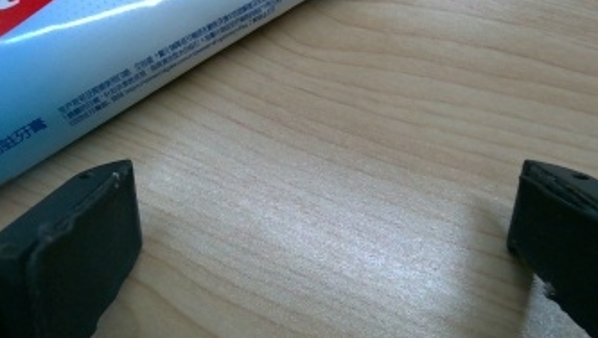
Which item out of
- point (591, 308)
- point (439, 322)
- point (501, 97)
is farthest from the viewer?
point (501, 97)

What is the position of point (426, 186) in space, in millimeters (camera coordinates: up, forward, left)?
(-5, 108, -35)

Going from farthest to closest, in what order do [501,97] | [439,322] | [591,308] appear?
[501,97], [439,322], [591,308]

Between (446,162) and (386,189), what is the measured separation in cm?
1.9

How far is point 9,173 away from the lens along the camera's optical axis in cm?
9.4

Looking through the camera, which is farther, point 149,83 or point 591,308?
point 149,83

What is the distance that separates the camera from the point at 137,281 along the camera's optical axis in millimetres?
96

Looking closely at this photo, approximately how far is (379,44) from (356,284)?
77mm

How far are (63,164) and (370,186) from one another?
8.7 centimetres

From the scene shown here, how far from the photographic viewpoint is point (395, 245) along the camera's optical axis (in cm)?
10.1

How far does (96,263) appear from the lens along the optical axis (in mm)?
69

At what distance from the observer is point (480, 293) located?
0.097 meters

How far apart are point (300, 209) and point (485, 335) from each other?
0.052 m

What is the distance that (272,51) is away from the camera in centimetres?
12.6

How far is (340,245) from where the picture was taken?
0.101m

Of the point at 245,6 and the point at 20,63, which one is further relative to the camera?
the point at 245,6

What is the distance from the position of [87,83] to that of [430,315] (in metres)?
0.100

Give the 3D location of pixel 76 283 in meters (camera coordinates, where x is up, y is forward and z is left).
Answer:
(-0.018, 0.063, 0.036)

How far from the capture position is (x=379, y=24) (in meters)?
0.131

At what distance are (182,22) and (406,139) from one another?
0.070 m

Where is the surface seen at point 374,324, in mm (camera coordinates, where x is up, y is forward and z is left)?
(-36, 93, -18)

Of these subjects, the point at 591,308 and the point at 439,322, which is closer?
the point at 591,308

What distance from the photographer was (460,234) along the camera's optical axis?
0.102 m
